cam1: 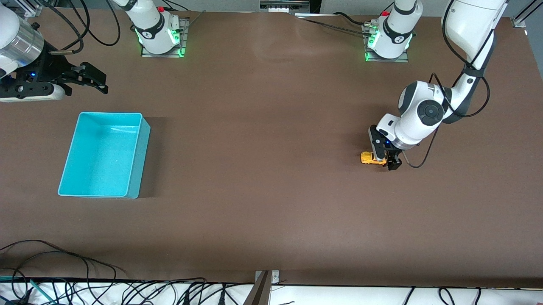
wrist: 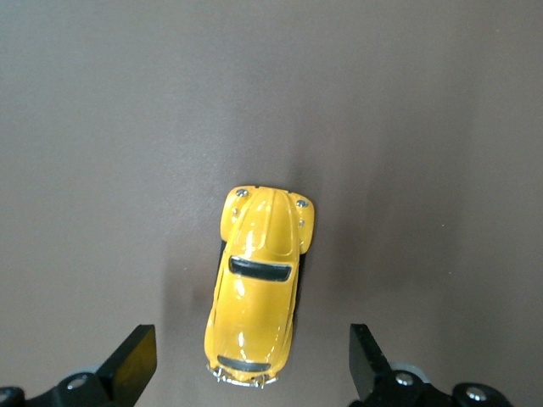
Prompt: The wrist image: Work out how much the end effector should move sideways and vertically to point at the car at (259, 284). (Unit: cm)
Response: 0.3 cm to the right and 2.7 cm up in the tool frame.

